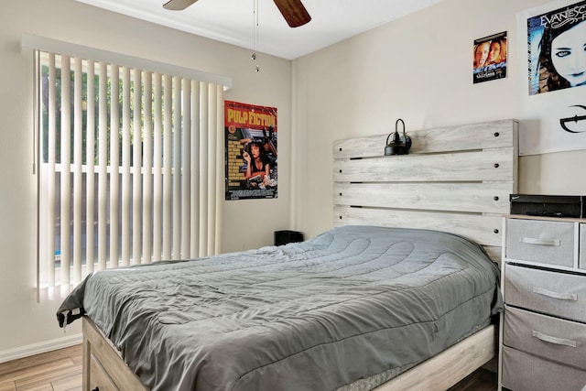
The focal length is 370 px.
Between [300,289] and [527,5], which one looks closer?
[300,289]

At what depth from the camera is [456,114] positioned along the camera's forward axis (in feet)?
8.69

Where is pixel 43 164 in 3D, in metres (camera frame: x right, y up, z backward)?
(-1.74, 0.22, -2.58)

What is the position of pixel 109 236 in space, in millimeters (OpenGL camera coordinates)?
(-1395, -313, -2812)

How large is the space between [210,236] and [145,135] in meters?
1.02

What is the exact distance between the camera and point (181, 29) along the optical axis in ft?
10.5

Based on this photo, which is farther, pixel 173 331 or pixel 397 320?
pixel 397 320

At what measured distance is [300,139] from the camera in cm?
391

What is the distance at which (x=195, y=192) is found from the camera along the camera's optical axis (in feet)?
10.5

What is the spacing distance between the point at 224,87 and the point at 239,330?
265 centimetres

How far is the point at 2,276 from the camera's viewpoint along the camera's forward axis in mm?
2484

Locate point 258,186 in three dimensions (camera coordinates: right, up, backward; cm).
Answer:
(-35, 9, -373)

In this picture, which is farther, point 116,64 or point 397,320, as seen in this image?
point 116,64

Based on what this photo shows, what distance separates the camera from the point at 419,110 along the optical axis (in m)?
2.86

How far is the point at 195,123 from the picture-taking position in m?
3.20

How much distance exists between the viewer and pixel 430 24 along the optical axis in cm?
280

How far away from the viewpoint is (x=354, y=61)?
336 centimetres

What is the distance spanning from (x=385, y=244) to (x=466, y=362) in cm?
90

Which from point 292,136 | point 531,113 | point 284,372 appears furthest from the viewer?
point 292,136

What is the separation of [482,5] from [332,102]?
145 cm

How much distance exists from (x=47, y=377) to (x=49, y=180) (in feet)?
4.17

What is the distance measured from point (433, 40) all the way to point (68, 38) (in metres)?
2.69

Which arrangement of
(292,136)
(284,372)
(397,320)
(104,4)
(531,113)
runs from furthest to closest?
(292,136)
(104,4)
(531,113)
(397,320)
(284,372)
